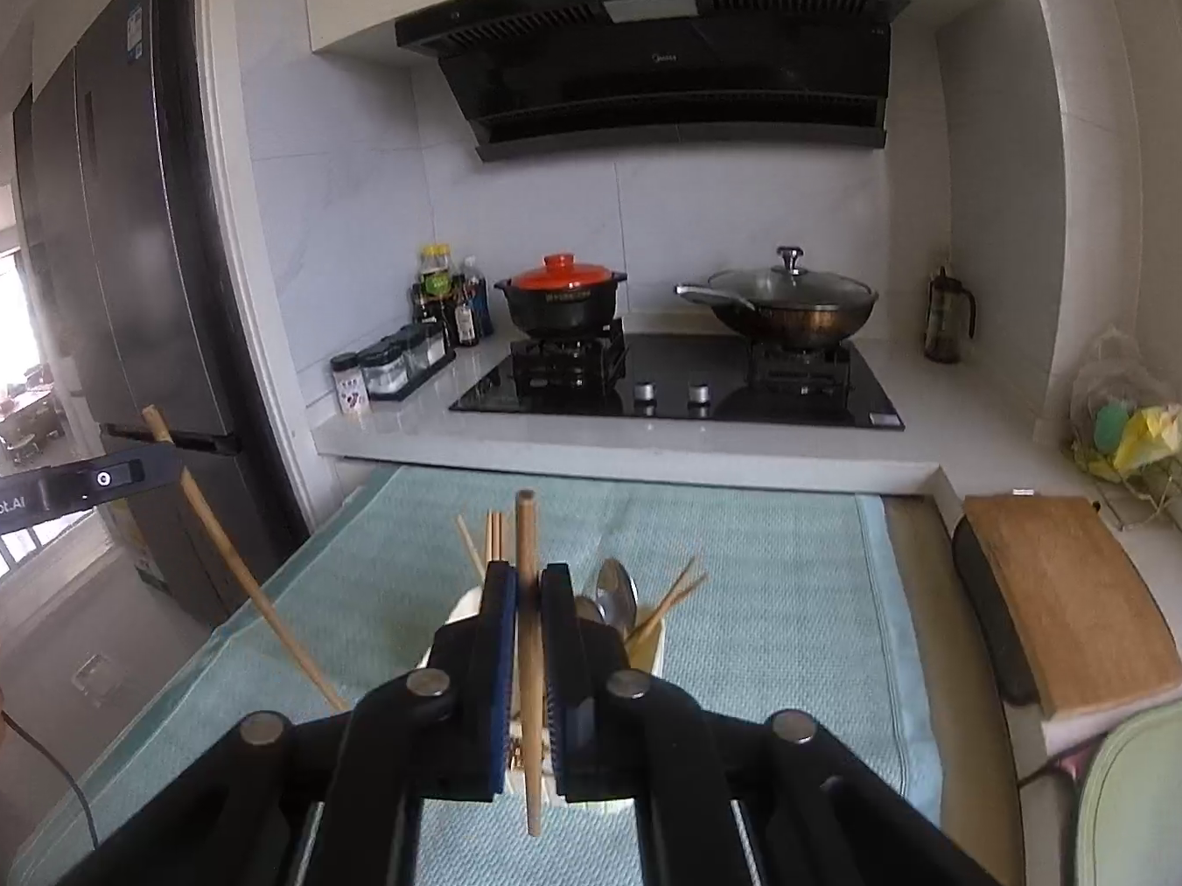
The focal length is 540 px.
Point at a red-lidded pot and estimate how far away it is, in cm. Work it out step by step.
Location: (563, 296)
Edge pixels: (507, 300), (616, 290)
Apparent span = sqrt((616 - 507)**2 + (300 - 290)**2) = 109 px
Physical span ~ 20.3 cm
Distance from the camera = focal length * physical span / apparent span = 540 * 20.3 / 109 = 100.6 cm
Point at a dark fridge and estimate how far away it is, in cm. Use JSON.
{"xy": [122, 265], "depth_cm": 90.9}
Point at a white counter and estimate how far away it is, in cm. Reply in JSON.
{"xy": [393, 441], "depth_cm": 89.0}
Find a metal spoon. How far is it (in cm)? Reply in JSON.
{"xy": [615, 589], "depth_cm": 37.6}
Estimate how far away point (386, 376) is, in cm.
101.1
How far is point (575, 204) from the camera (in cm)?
116.9
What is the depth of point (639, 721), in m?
0.071
